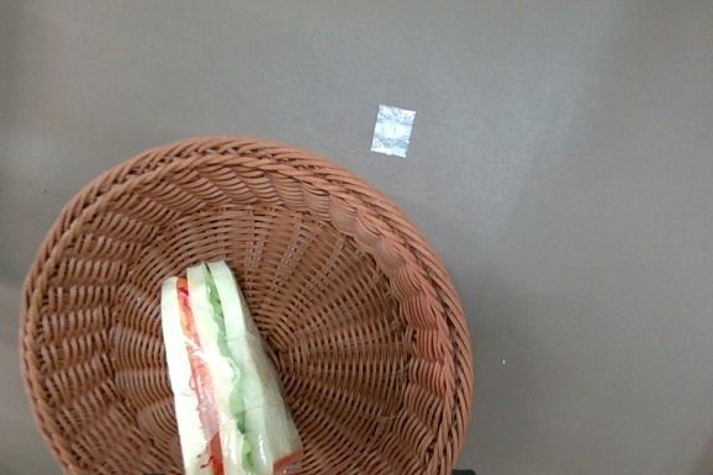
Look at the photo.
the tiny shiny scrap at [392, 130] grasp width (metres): 0.025
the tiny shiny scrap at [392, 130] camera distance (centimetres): 31.7
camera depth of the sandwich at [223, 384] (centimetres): 26.5
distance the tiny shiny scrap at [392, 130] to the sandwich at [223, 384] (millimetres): 195
